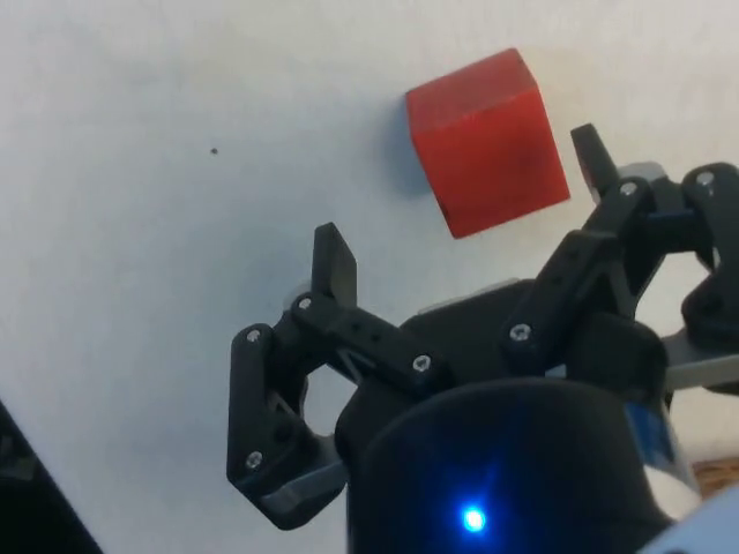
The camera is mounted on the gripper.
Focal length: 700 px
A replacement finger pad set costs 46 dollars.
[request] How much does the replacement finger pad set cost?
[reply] 46 dollars
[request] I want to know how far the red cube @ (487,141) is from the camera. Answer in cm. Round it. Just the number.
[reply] 26
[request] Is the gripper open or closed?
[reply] The gripper is open.
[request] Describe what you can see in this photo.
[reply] A black robotic gripper with a glowing blue light reaches over a pale, whitish surface. A red block sits on the surface near its fingers. A dark area shows in the lower left corner.
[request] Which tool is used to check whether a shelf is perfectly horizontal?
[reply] A spirit level
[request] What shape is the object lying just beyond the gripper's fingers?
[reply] A cube
